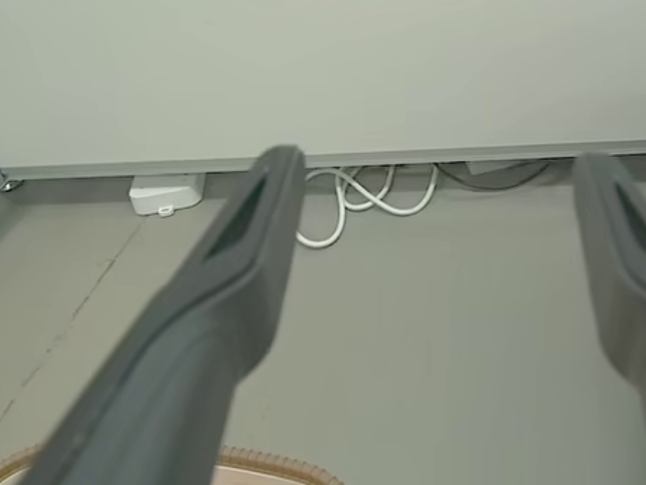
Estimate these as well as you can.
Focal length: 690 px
| depth of the point at (122, 199) | 40.9 inches |
| true distance the point at (641, 244) to the point at (168, 411) | 2.3 inches |
| deeper object, the point at (287, 83) vs the point at (168, 411) | the point at (287, 83) |
| estimated depth of the point at (641, 244) | 3.3 inches |
| the point at (181, 418) to the point at (226, 13) straight line | 29.8 inches |
| the point at (226, 13) camera range | 30.4 inches |
| the point at (181, 418)-the point at (587, 107) closer to camera | the point at (181, 418) |
